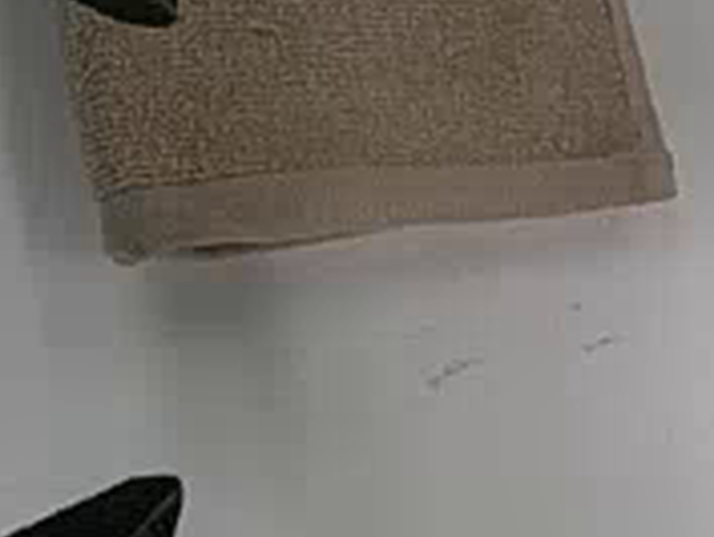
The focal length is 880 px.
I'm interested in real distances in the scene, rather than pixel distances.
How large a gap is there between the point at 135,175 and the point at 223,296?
0.132 ft

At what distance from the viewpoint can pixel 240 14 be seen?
0.799 feet

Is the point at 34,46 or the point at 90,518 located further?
the point at 34,46

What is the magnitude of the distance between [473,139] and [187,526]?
131 millimetres

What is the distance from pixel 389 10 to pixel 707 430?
16.8cm

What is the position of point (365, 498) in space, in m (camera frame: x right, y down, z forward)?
(0.003, 0.064, 0.251)

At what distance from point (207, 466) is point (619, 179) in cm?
14.1

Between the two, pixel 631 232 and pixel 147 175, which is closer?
pixel 147 175

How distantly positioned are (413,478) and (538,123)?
111 mm

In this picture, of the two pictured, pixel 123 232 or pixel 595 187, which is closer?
pixel 123 232

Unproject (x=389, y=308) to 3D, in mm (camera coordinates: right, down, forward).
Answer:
(10, 11, 254)

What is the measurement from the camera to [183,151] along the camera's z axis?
0.756ft

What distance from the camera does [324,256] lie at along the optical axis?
0.25 meters

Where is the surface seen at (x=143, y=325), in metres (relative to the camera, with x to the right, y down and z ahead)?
(-0.053, 0.014, 0.240)

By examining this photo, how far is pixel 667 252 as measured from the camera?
274 mm

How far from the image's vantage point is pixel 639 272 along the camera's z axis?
0.27 metres

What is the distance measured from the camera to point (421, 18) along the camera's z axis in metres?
0.25

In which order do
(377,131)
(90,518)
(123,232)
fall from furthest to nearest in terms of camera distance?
1. (377,131)
2. (123,232)
3. (90,518)

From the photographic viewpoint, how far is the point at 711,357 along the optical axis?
0.906 feet

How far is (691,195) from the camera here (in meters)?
0.28

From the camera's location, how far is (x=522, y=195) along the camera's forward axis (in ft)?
0.83

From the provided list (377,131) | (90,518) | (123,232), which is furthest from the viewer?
(377,131)

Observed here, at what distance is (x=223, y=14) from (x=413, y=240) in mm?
80
